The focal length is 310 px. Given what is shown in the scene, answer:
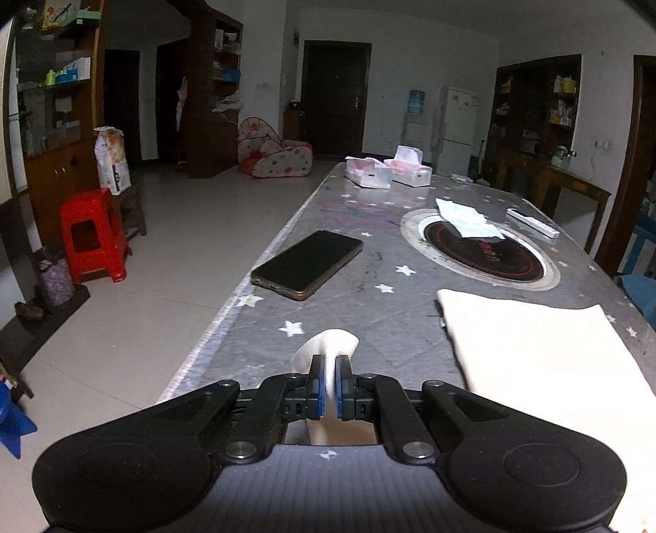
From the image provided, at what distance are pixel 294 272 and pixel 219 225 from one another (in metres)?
2.02

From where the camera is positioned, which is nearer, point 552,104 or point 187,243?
point 187,243

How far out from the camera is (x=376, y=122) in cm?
428.0

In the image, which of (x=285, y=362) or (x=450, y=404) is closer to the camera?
(x=450, y=404)

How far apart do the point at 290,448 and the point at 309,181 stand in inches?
134.84

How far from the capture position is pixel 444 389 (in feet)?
0.30

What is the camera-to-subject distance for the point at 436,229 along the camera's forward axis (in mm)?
552

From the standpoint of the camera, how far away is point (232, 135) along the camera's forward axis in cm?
357.7

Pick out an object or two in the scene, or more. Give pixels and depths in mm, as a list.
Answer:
- round induction hob (484, 250): 495 mm
- crumpled white tissue (468, 217): 606 mm
- sweatshirt (545, 353): 262 mm
- dark smartphone (308, 265): 373 mm

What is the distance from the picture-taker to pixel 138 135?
11.933ft

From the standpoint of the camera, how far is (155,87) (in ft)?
10.81

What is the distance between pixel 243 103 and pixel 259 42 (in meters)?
0.95

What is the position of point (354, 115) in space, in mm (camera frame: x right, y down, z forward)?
(392, -2737, 4263)

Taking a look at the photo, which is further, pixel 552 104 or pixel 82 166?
pixel 552 104

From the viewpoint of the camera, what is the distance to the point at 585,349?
0.872 feet

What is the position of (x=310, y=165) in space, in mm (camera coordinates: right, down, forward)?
(-231, -1434, 3339)

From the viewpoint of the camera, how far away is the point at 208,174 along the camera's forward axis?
333.4cm

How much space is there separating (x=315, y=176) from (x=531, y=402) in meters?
3.58
